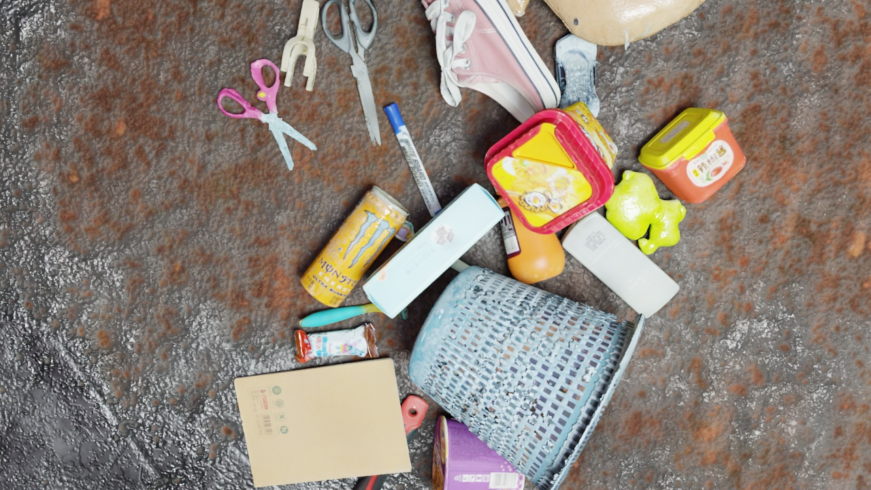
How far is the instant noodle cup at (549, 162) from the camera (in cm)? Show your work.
Edge pixels: (502, 198), (601, 125)
Actual span across the view ≈ 13.4 cm
Span in the image = √((601 − 502)² + (198 − 125)²) = 123 px
Focal length ≈ 620 px
Distance from the camera = focal length × actual span ÷ span in the image = 620 × 13.4 ÷ 123 = 67.5 cm
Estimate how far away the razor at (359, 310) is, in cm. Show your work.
Edge pixels: (300, 320), (406, 309)
Actual span across the view ≈ 13.1 cm
Span in the image = √((406 − 300)² + (320 − 309)²) = 107 px
Distance from the camera = focal length × actual span ÷ span in the image = 620 × 13.1 ÷ 107 = 75.9 cm
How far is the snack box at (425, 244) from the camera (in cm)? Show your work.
Edge pixels: (373, 304), (491, 194)
Actual span across the view ≈ 18.4 cm
Span in the image = √((491 − 373)² + (304 − 194)²) = 161 px
Distance from the camera = focal length × actual span ÷ span in the image = 620 × 18.4 ÷ 161 = 70.9 cm
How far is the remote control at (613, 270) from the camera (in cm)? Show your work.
Edge pixels: (574, 223), (665, 305)
Actual span across the view ≈ 14.6 cm
Span in the image = √((665 − 574)² + (305 − 223)²) = 122 px
Distance from the camera = focal length × actual span ÷ span in the image = 620 × 14.6 ÷ 122 = 74.2 cm
